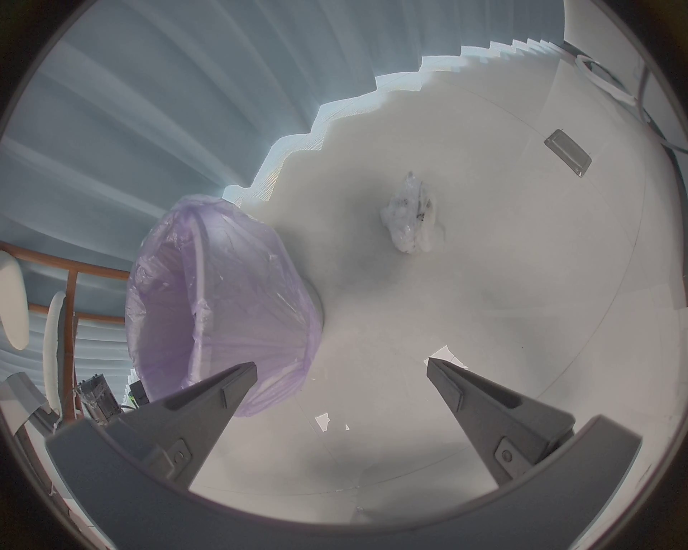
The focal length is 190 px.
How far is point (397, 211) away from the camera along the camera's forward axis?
0.272 meters

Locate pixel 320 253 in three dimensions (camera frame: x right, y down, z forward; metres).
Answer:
(-0.047, -0.044, 0.367)

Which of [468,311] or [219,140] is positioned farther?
[219,140]

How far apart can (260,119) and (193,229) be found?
0.467m

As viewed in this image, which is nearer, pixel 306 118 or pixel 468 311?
pixel 468 311

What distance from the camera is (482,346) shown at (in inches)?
9.14

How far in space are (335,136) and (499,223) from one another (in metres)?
0.447

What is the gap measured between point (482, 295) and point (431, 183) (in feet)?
0.723

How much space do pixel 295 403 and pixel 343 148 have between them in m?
0.589

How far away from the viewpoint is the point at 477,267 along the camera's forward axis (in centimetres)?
25.8

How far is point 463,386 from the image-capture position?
0.062 m

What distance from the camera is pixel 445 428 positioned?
0.220 meters

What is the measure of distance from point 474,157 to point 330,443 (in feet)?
2.063

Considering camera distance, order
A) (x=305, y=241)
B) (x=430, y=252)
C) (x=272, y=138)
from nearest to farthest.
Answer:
1. (x=430, y=252)
2. (x=305, y=241)
3. (x=272, y=138)

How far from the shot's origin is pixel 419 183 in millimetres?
220

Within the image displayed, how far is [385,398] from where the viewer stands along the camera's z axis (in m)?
0.267

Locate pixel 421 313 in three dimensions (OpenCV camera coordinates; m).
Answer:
(0.122, 0.061, 0.278)

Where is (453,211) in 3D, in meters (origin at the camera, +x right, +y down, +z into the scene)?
(0.192, -0.112, 0.289)

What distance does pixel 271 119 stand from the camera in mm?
391

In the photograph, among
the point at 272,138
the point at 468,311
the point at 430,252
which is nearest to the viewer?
the point at 468,311

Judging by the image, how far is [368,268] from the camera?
1.063ft

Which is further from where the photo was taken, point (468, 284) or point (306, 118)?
point (306, 118)

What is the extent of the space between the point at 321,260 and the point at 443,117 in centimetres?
45.1
